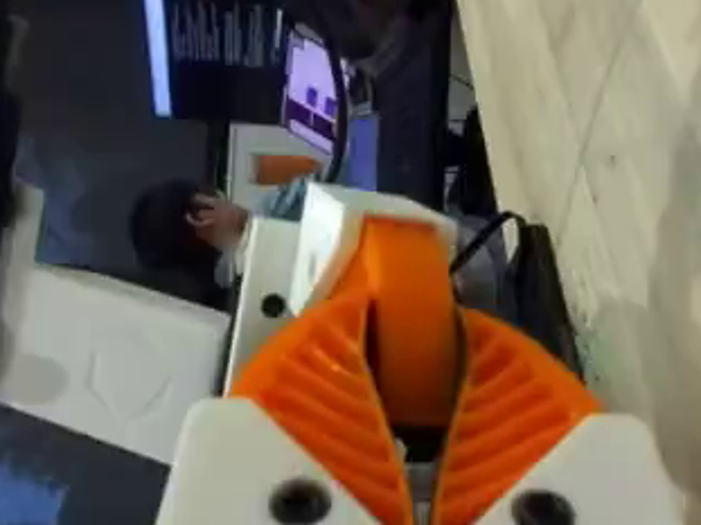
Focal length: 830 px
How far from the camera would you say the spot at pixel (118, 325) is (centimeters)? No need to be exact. 30 cm.
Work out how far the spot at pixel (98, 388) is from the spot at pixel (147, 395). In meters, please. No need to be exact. 0.02 m.
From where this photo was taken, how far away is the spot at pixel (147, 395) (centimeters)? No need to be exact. 30 cm.
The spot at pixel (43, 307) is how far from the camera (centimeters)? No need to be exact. 30 cm.
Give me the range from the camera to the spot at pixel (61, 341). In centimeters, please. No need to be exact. 30 cm.
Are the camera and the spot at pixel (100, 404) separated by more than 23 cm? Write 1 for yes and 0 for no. 1
